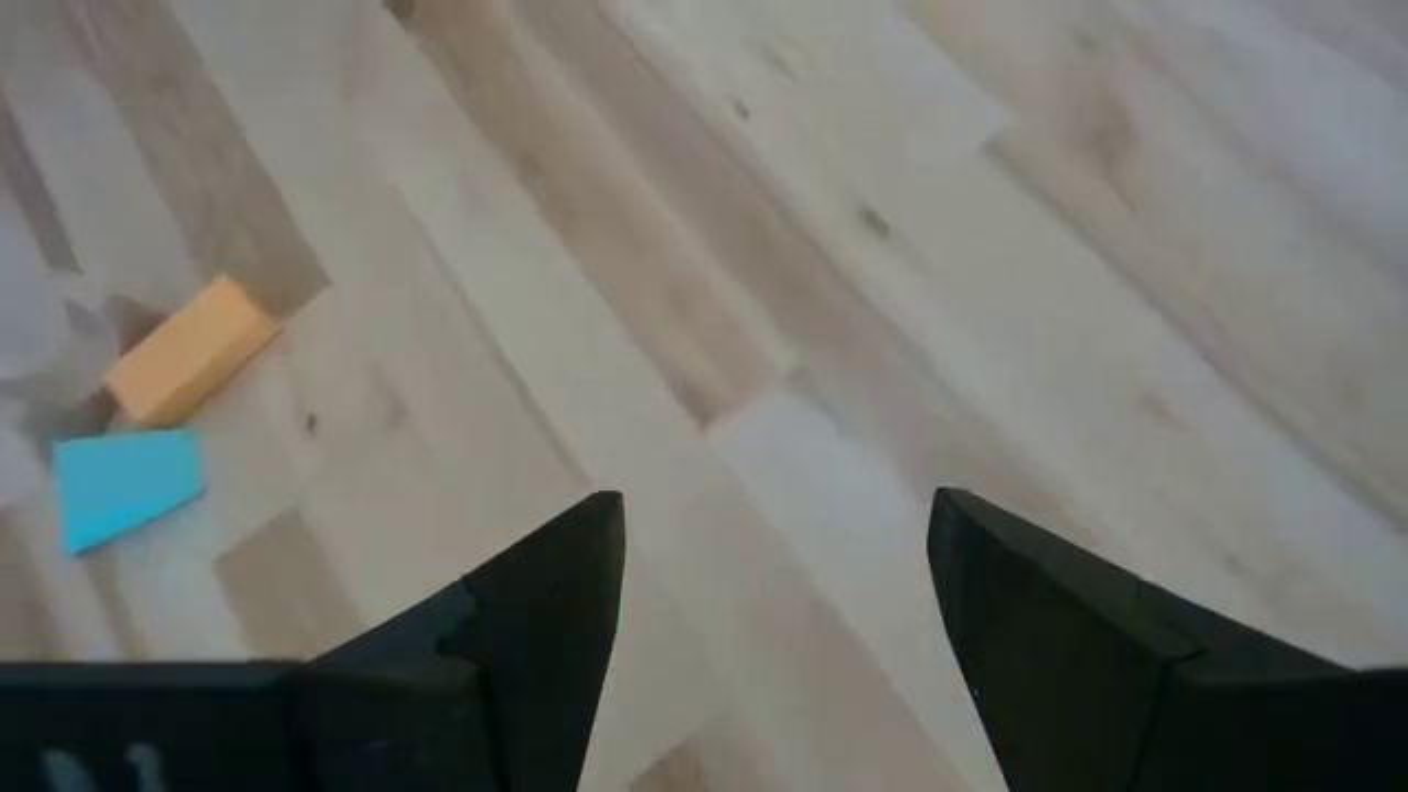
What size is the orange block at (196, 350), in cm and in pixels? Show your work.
Real size ≈ 6.7 cm
Opposite edges: (121, 416), (255, 299)
Size in pixels = √((255 − 121)² + (416 − 299)²) = 178 px
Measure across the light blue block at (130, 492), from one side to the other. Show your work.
Real size ≈ 3.6 cm
Opposite edges: (122, 434), (135, 528)
Size in pixels = √((135 − 122)² + (528 − 434)²) = 95 px
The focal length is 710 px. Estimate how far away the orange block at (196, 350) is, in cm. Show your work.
Distance from the camera = focal length × real size / size in pixels = 710 × 6.7 / 178 = 26.7 cm
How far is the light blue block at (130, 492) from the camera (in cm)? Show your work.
Distance from the camera = focal length × real size / size in pixels = 710 × 3.6 / 95 = 26.9 cm
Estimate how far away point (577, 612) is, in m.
0.08
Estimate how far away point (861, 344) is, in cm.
26.1
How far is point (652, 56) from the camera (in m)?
0.31
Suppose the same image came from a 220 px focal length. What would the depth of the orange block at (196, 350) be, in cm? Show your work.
Distance from the camera = focal length × real size / size in pixels = 220 × 6.7 / 178 = 8.3 cm
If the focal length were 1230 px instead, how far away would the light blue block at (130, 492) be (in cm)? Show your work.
Distance from the camera = focal length × real size / size in pixels = 1230 × 3.6 / 95 = 46.6 cm
